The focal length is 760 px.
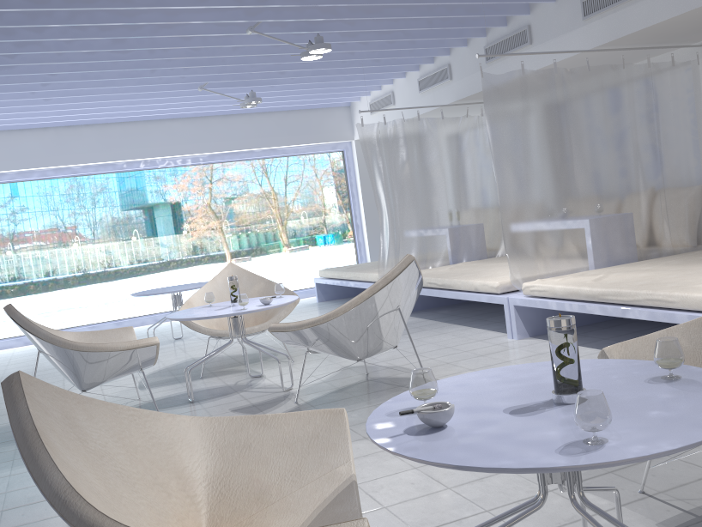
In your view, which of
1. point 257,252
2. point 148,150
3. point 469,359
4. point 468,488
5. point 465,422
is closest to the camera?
point 465,422

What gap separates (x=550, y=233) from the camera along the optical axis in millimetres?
5358

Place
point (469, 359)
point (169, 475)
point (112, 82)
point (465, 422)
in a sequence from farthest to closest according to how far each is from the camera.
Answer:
point (112, 82) > point (469, 359) > point (169, 475) > point (465, 422)

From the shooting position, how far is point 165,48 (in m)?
5.90

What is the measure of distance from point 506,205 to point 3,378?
4548mm

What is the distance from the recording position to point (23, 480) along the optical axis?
3535 millimetres

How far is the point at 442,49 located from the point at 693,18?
9.65ft

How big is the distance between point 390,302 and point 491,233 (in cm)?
391

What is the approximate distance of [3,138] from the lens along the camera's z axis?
8.72 metres

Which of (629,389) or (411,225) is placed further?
(411,225)

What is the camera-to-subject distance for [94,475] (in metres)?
1.67

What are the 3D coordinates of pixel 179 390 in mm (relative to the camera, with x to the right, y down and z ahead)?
(-1131, 843, 5089)

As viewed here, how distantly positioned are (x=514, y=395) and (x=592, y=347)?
123 inches

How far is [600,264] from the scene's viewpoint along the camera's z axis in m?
5.50

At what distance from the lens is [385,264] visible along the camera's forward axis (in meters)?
7.35

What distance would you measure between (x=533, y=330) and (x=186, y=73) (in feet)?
12.8

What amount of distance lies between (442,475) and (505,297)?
263 centimetres

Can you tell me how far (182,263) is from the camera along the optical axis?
440 inches

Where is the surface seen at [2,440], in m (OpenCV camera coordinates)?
(-1.96, 1.00, 4.37)

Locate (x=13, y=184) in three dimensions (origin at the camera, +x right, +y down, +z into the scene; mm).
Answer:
(-4518, -1063, 10394)

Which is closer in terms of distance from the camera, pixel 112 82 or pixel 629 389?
pixel 629 389

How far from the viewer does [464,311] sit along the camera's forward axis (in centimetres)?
696
